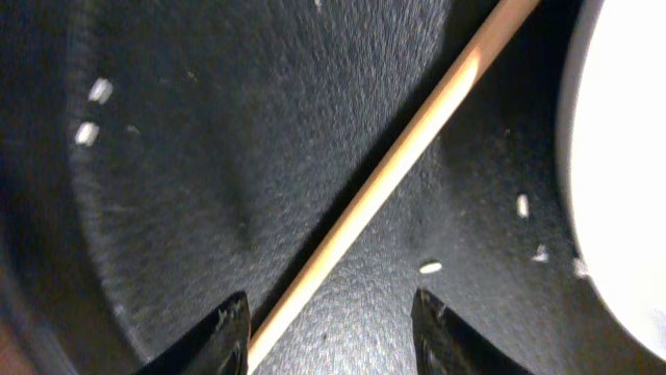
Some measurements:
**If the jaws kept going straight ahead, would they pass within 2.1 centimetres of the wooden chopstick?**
no

